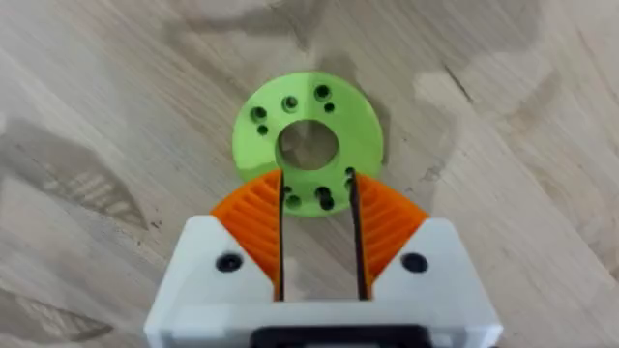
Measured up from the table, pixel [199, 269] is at 12.8 cm.
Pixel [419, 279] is 13.3 cm above the table.
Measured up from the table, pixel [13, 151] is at 0.0 cm.
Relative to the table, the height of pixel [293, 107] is 1.7 cm.
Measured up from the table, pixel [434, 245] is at 11.7 cm.
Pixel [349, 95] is 2.0 cm above the table.
